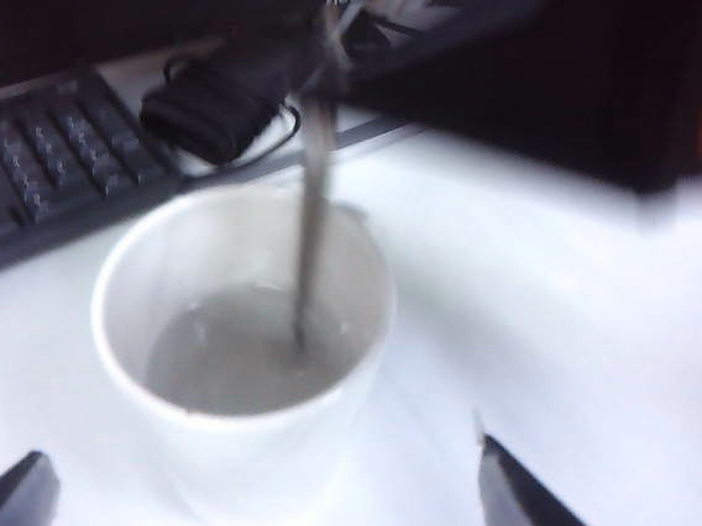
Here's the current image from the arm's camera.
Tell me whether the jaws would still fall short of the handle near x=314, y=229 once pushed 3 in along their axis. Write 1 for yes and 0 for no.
1
